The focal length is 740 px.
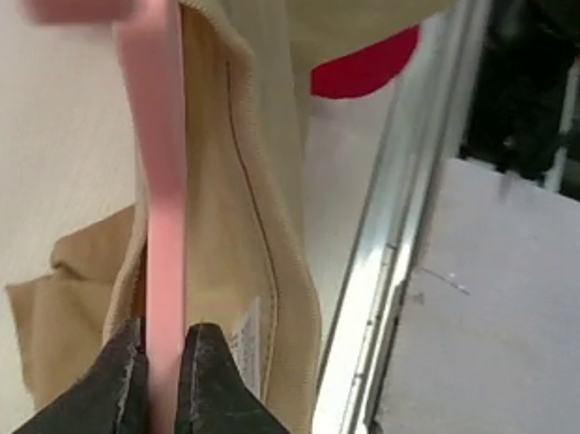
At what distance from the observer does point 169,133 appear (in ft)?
0.39

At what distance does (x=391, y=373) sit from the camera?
499 mm

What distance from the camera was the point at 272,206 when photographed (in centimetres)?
18.6

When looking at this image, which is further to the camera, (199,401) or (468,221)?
(468,221)

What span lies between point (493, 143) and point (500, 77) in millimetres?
53

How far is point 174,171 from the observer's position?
12.7 cm

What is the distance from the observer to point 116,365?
0.371 feet

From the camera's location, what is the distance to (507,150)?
56.9cm

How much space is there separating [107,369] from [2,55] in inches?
18.66

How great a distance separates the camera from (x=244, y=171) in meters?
0.18

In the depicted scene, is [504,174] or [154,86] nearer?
[154,86]

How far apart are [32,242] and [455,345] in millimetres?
297

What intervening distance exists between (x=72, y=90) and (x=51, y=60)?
2.9 cm

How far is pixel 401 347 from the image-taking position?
506mm

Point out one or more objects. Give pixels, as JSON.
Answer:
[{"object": "shirt", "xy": [264, 159]}]

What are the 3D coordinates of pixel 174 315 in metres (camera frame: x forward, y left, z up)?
(0.127, 0.020, -0.017)

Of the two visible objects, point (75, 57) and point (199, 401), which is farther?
point (75, 57)

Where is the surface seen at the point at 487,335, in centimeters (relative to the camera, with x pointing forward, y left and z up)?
(52.1, -13.4, -8.2)
